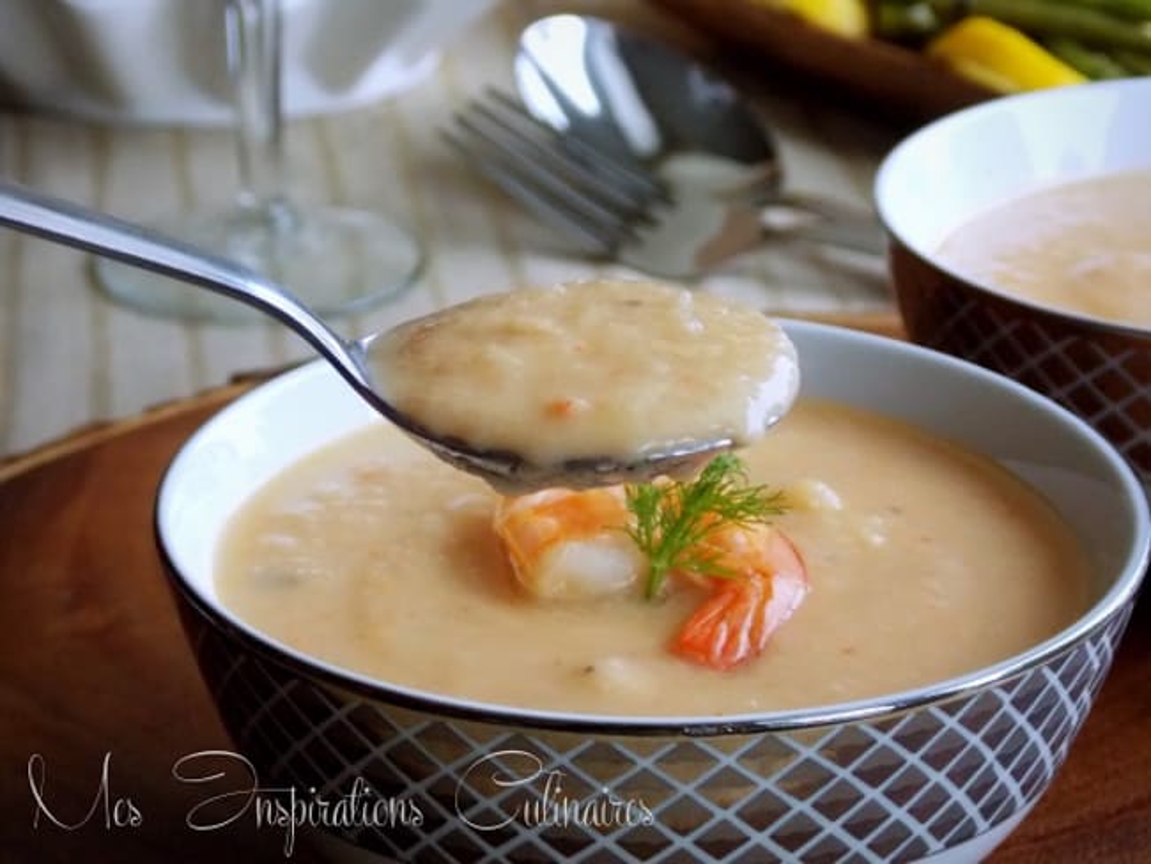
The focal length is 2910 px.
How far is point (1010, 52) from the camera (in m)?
0.631
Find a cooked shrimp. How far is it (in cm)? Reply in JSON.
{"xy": [569, 542], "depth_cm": 38.7}
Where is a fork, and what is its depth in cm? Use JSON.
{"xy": [636, 197], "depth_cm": 62.2}
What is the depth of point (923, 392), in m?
0.430
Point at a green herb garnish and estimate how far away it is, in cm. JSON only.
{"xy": [695, 517], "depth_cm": 39.0}
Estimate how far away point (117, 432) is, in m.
0.468
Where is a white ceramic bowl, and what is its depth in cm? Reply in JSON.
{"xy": [996, 177], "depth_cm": 49.7}
